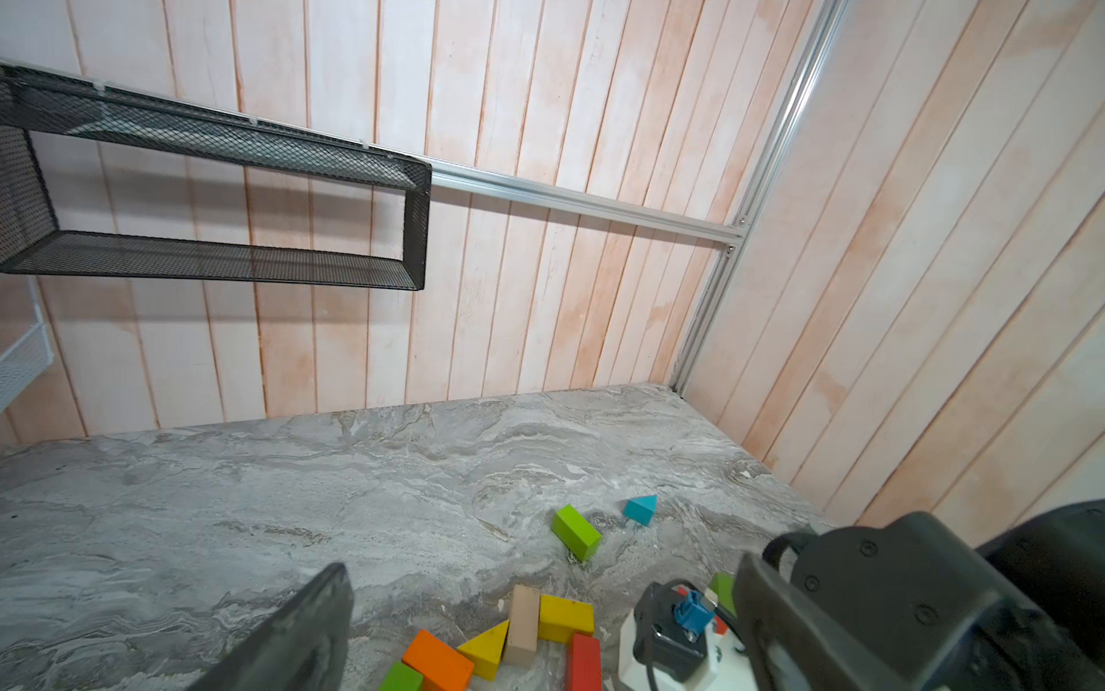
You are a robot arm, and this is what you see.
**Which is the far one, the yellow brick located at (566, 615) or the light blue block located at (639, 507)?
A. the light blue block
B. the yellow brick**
A

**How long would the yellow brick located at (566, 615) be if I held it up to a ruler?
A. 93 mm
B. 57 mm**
B

